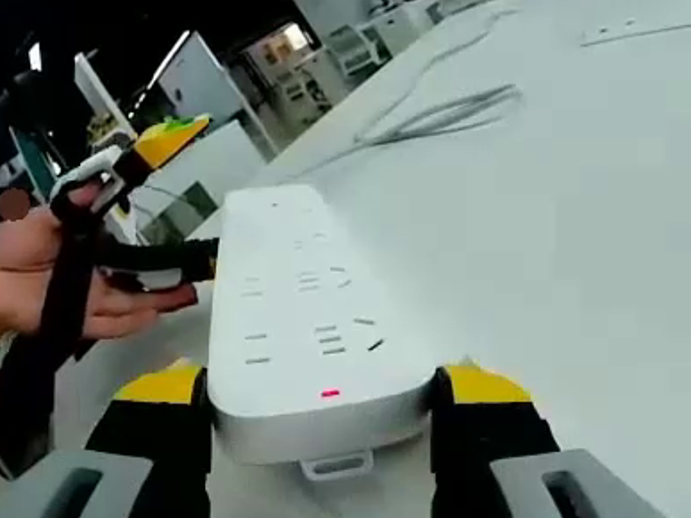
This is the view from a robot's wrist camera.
What's the 3D distance point 311,392 to point 313,84? Answer: Looks like 4693 millimeters.
From the camera, how far is point 313,84? Answer: Around 4248 millimeters.
So how far away from us is point 574,102 in this picture? Answer: Its depth is about 220 millimeters.
